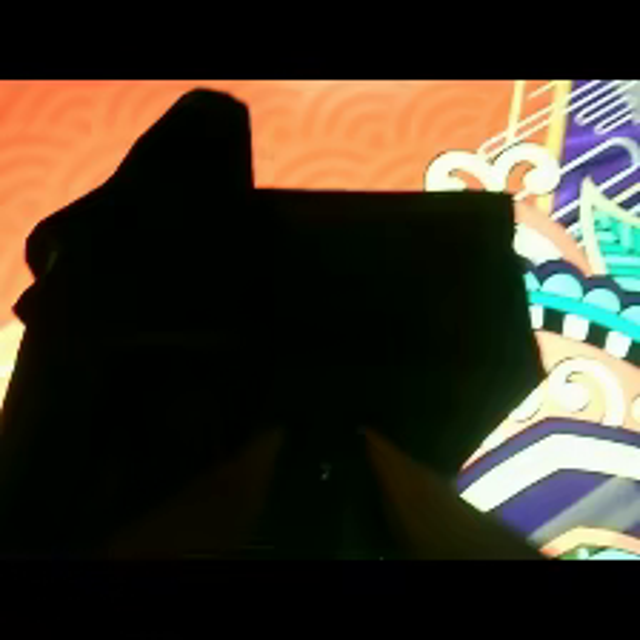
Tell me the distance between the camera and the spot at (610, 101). 50.2 centimeters
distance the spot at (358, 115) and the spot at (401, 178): 5.5 centimeters
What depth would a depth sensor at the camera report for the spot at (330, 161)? 48.1 centimeters
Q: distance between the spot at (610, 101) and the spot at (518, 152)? 8.2 centimeters
